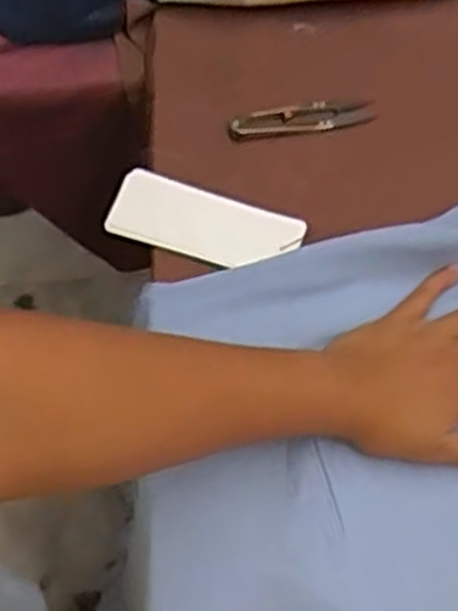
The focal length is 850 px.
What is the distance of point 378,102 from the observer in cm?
59.4

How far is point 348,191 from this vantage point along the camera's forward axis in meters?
0.595

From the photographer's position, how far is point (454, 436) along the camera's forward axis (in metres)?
0.476

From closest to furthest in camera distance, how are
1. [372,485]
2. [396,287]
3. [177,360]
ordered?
[177,360]
[372,485]
[396,287]

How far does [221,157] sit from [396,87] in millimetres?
133

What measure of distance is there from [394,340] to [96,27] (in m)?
0.322

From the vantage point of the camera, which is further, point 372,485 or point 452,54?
point 452,54

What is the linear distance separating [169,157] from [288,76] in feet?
0.345

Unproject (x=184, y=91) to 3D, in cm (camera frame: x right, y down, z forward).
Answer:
(-3.1, -14.9, 59.2)

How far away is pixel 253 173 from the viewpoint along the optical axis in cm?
58.9

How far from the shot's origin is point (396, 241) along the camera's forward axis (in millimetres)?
527

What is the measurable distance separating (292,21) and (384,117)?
10.0 cm

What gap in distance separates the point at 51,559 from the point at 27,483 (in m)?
0.958

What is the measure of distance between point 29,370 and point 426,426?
241mm

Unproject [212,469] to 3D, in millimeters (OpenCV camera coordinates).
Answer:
(-9, 91, 466)

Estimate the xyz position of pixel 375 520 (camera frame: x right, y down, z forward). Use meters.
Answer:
(0.081, 0.120, 0.469)

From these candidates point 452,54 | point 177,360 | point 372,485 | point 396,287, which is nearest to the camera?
point 177,360

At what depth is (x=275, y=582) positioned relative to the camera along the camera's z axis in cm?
44.7

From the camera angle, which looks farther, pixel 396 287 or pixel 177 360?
pixel 396 287

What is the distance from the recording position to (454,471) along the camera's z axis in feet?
1.584

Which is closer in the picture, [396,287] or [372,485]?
[372,485]

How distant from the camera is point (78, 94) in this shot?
622 mm

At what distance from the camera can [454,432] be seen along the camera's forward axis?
0.476 m
